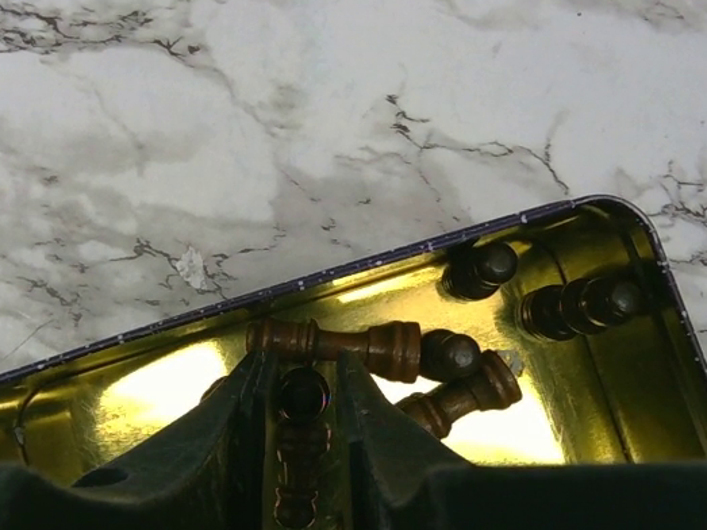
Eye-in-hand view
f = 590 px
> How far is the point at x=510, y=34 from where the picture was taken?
Approx. 20.0 cm
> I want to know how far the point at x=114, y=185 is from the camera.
Approx. 18.0 cm
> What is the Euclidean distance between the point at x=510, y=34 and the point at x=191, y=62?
Approx. 10.5 cm
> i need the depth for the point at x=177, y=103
Approx. 18.6 cm
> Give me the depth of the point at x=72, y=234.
Approx. 17.7 cm
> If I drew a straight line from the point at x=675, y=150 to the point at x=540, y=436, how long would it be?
Approx. 10.4 cm
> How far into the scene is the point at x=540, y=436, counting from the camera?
Approx. 17.8 cm
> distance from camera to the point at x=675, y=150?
Approx. 19.9 cm
